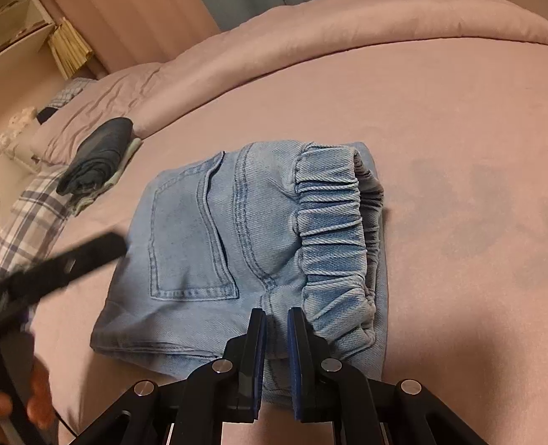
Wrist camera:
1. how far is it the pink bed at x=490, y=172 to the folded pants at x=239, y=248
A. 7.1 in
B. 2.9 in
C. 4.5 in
A
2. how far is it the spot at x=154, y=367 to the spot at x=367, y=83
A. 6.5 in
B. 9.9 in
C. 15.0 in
C
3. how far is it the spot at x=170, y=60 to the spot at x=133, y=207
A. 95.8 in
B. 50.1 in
B
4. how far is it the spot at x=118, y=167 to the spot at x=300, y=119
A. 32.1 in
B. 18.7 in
B
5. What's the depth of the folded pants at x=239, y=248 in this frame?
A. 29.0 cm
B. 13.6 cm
B
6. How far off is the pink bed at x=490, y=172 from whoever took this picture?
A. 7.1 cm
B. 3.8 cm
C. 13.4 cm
C
